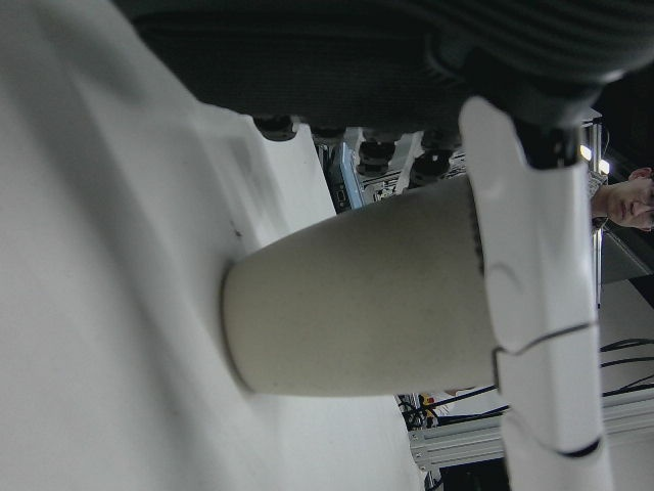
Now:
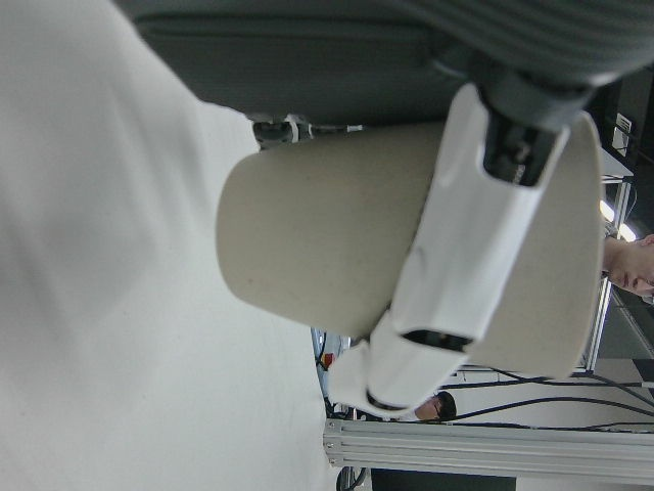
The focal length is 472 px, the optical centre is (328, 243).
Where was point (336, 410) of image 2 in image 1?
[415, 422]
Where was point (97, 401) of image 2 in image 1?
out of view
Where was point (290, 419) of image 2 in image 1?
[395, 450]
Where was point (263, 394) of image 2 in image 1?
[381, 441]
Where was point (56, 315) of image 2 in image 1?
[313, 471]
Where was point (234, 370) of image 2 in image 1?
[368, 436]
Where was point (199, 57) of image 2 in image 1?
on the gripper
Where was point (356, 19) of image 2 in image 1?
on the gripper
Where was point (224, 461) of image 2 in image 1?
out of view
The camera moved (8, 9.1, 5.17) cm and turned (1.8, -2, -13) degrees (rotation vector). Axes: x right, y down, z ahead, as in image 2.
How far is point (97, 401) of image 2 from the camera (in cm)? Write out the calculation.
Match in image 1: out of view, so can't triangulate
Depth by eye ~ 20.6 cm
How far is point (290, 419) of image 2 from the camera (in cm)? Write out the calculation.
Match in image 1: (395, 450)
Lens distortion: small
Corrected for the turn = (395, 450) rotated by (-1.8, 2, 13) degrees = (362, 481)
Shift in x = 362 - 290 = 72 px
Pixels from centre = 362 - 328 = 34 px
Depth = (focal length * move right - pixels from centre * move ahead) / shift = (472 * 8 - 34 * 5.17) / 72 = (3776 - 175.78) / 72 = 3600.22 / 72 = 50.0 cm
